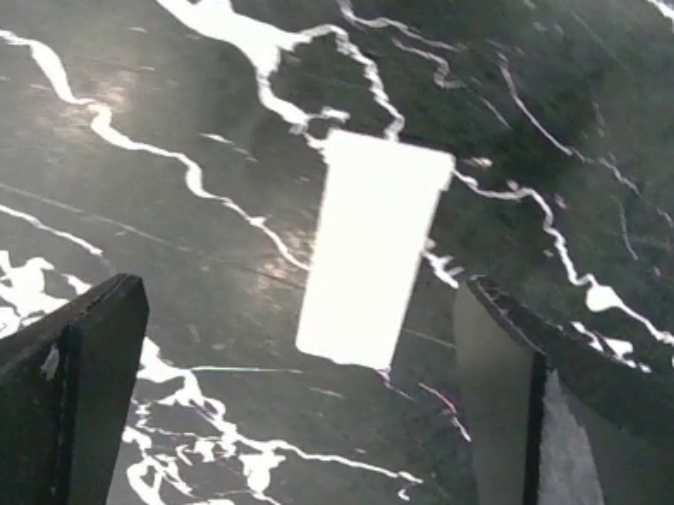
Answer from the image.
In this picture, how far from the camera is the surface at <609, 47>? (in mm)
143 mm
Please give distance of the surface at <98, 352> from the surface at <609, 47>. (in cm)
11 cm
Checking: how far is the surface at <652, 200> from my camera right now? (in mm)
160 mm
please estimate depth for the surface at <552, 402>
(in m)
0.09 m
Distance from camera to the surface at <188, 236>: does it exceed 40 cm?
no
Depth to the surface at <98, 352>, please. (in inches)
5 in
